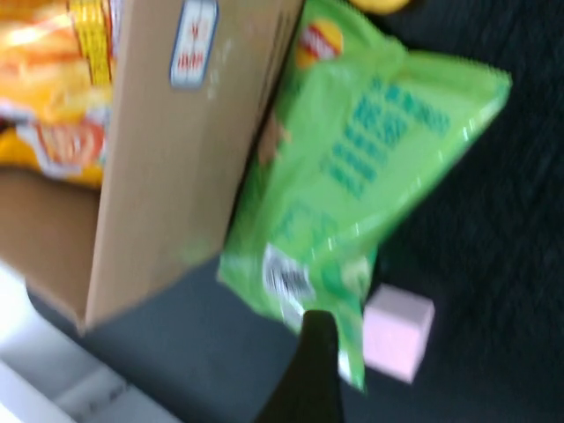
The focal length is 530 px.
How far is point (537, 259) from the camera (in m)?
0.31
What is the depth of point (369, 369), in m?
0.39
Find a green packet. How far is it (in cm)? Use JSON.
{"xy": [374, 118], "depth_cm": 28.0}
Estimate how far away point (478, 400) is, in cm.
35.6
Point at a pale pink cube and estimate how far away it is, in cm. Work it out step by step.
Position in the image: (398, 316)
Endpoints: (381, 371), (408, 291)
Size in pixels = √((408 − 381)² + (371 − 291)²) = 84 px
Physical size ≈ 5.4 cm
Distance = focal length × physical size / size in pixels = 530 × 5.4 / 84 = 34.1 cm
